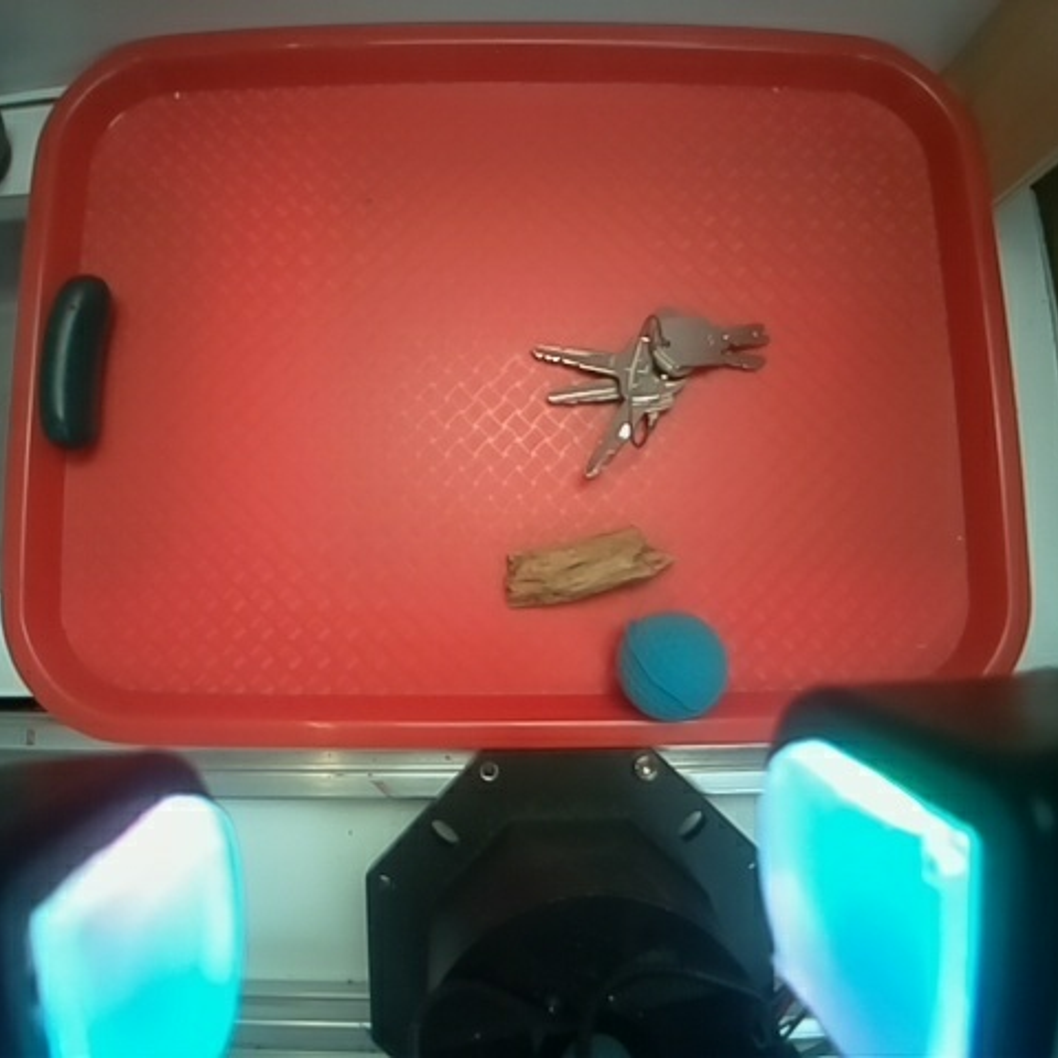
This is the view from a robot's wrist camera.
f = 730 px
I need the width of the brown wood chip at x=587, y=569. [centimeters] 2.3 centimeters.
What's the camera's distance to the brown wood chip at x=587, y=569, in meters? 0.288 meters.
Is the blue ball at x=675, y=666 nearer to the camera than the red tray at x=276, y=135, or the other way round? The blue ball.
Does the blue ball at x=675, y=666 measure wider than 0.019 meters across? Yep.
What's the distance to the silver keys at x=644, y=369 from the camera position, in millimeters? 299 millimeters.
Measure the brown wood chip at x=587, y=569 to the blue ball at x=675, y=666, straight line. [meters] 0.052 meters.
